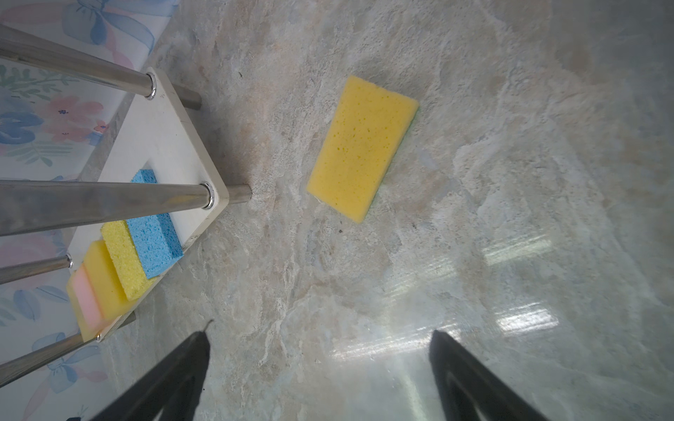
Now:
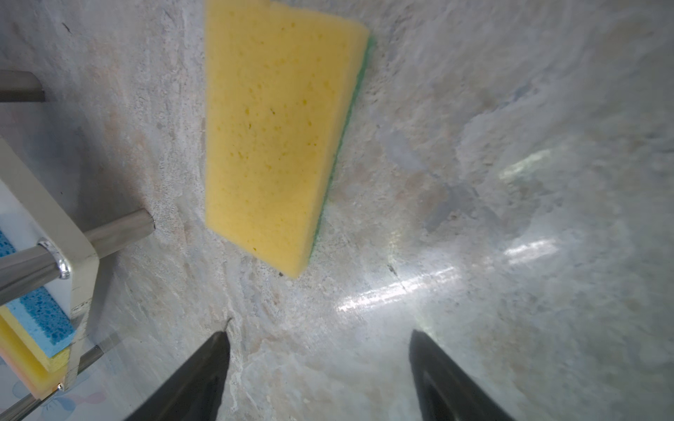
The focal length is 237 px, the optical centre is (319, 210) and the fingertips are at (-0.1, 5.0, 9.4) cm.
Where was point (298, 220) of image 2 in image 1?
[368, 186]
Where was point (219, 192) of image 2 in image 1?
[323, 169]
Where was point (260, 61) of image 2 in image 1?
[367, 108]
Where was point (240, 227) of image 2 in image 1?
[330, 190]
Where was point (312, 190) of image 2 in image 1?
[380, 170]
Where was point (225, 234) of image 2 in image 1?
[318, 195]
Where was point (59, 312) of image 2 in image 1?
[176, 240]
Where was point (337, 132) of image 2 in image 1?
[397, 144]
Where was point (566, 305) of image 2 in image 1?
[504, 244]
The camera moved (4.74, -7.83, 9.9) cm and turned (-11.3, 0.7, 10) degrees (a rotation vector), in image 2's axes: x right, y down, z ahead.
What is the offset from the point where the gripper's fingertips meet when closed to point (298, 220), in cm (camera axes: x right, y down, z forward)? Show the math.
Match in image 1: (368, 186)
Lens distortion: small
Corrected for the turn = (368, 186) rotated by (11.3, -0.7, -10) degrees = (358, 129)
Parallax in y = 129 - 220 = -91 px
Pixels from centre = 129 - 210 = -81 px
Depth = (focal length · move down - pixels from centre · move ahead) / parallax = (237 · (-7.83) - (-81) · 9.9) / (-91) = (-1855.71 - (-801.9)) / (-91) = -1053.81 / (-91) = 11.6 cm
Right of the camera = (x - centre x) · depth / focal length = (298 - 319) · 11.6 / 237 = -1.0 cm
Down from the camera = (y - centre y) · depth / focal length = (220 - 210) · 11.6 / 237 = 0.5 cm
Offset = (right, down, depth) - fingertips = (-1.0, 0.5, 11.6) - (-0.1, 5.0, 9.4) = (-0.9, -4.5, 2.2) cm
Would closing now pinch that exact spot? no
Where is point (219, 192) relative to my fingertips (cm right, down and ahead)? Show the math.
Match in image 1: (323, 169)
Lens distortion: small
Corrected for the turn = (323, 169) rotated by (11.3, -0.7, -10) degrees = (308, 119)
Parallax in x = 308 - 219 = 89 px
Pixels from centre = 308 - 319 = -11 px
Depth = (focal length · move right - pixels from centre · move ahead) / parallax = (237 · 4.74 - (-11) · 9.9) / 89 = (1123.38 - (-108.9)) / 89 = 1232.28 / 89 = 13.8 cm
Right of the camera = (x - centre x) · depth / focal length = (219 - 319) · 13.8 / 237 = -5.8 cm
Down from the camera = (y - centre y) · depth / focal length = (192 - 210) · 13.8 / 237 = -1.0 cm
Offset = (right, down, depth) - fingertips = (-5.8, -1.0, 13.8) - (-0.1, 5.0, 9.4) = (-5.7, -6.0, 4.4) cm
Would closing now pinch that exact spot? no
